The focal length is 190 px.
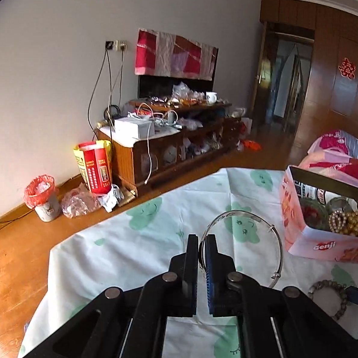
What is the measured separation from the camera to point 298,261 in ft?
0.559

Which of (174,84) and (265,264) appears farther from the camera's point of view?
(174,84)

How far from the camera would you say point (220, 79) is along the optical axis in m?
1.976

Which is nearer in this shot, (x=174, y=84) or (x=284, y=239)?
(x=284, y=239)

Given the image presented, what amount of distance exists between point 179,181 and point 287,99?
11.191ft

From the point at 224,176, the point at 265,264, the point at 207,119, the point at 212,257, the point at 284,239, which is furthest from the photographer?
the point at 207,119

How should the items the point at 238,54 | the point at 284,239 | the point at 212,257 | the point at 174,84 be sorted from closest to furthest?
the point at 212,257, the point at 284,239, the point at 174,84, the point at 238,54

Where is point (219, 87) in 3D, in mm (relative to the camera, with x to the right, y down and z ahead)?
(467, -1122, 2023)

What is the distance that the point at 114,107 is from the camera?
126.7 centimetres

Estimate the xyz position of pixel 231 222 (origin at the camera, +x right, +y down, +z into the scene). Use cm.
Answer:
(6.5, 5.4, 22.0)

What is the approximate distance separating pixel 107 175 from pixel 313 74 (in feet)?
9.969

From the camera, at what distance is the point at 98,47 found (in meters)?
0.948

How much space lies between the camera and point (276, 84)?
3.173 m

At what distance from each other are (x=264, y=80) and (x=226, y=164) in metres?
2.201

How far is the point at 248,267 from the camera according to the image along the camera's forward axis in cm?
16.8

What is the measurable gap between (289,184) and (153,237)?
20.2 cm

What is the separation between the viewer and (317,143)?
144.3cm

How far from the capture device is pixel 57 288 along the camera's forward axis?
0.118 metres

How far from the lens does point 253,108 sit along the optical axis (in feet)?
9.140

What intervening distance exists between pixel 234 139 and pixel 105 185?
142.8 centimetres

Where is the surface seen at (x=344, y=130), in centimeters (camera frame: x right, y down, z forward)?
(240.7, -80.1, 185.2)

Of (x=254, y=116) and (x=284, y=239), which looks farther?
(x=254, y=116)

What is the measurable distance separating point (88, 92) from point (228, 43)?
1.759 m
